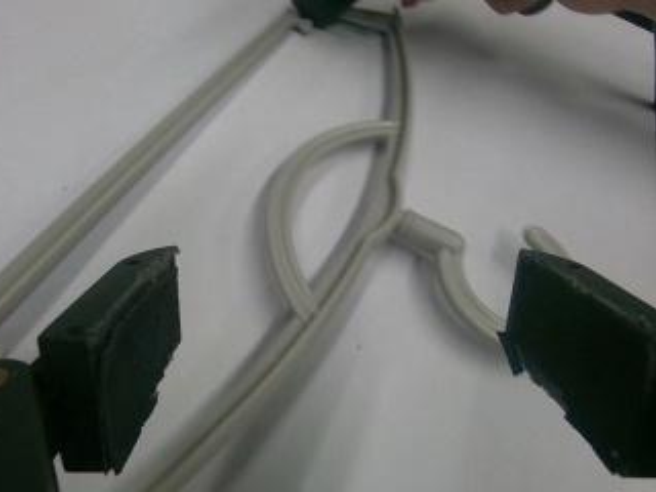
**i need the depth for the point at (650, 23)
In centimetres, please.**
40.4 centimetres.

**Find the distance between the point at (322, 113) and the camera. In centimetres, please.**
22.7 centimetres.

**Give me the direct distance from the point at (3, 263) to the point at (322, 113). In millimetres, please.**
155 millimetres.

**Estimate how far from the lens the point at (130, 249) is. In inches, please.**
6.2 inches.

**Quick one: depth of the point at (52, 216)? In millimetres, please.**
156 millimetres.

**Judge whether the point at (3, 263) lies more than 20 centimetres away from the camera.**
No.

